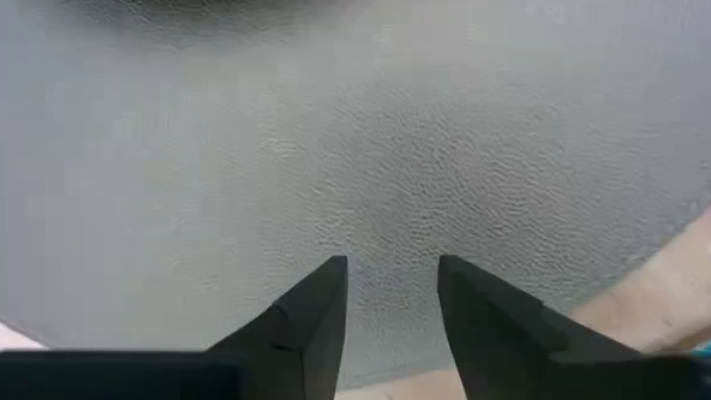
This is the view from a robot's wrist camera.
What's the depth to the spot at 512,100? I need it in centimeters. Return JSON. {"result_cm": 11.0}
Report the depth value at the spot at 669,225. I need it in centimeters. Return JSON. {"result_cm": 10.8}
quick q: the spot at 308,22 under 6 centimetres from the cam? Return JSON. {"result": false}
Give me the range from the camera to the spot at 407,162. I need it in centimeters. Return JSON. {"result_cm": 11.6}
